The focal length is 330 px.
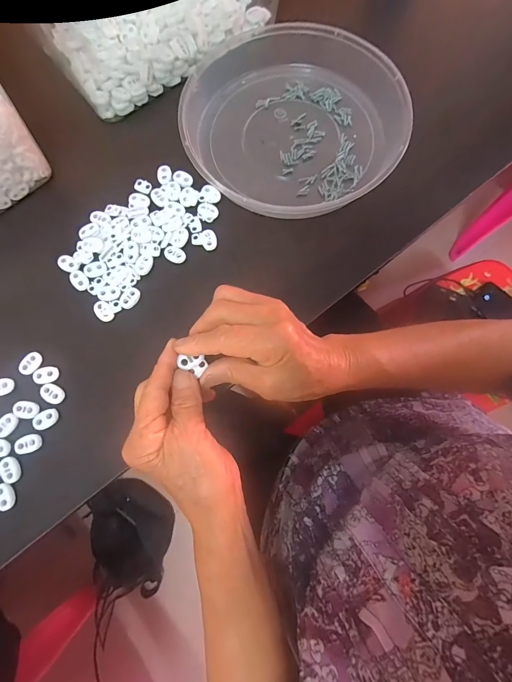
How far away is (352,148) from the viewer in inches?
14.61

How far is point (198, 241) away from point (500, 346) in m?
0.292

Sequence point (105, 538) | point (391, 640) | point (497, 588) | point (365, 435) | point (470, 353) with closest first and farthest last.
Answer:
point (497, 588) → point (391, 640) → point (470, 353) → point (365, 435) → point (105, 538)

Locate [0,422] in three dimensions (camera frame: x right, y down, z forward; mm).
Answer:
(-229, 73, 298)

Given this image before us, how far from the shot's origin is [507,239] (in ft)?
4.084

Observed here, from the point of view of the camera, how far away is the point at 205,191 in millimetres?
358

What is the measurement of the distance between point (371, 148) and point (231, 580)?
0.434 metres

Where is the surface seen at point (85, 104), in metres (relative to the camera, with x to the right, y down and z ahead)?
(-0.188, -0.263, 0.367)

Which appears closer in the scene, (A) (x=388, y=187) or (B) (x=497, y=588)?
(B) (x=497, y=588)

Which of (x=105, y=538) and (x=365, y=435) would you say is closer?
(x=365, y=435)

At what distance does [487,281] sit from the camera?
2.186 feet

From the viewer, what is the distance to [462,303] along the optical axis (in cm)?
63.7

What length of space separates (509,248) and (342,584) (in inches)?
57.69

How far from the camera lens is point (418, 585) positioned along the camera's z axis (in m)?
0.205

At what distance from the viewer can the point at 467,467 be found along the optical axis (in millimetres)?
235

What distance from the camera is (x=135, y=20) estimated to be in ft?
1.240

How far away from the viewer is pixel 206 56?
0.390m

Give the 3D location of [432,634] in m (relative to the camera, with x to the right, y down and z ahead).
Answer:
(0.097, 0.162, 0.183)

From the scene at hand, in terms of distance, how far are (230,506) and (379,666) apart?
11.9 centimetres

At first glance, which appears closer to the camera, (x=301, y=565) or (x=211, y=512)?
(x=211, y=512)

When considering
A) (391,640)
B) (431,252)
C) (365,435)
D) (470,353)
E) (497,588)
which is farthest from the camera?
(431,252)

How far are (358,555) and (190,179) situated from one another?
15.05 inches

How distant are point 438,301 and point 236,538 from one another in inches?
22.05
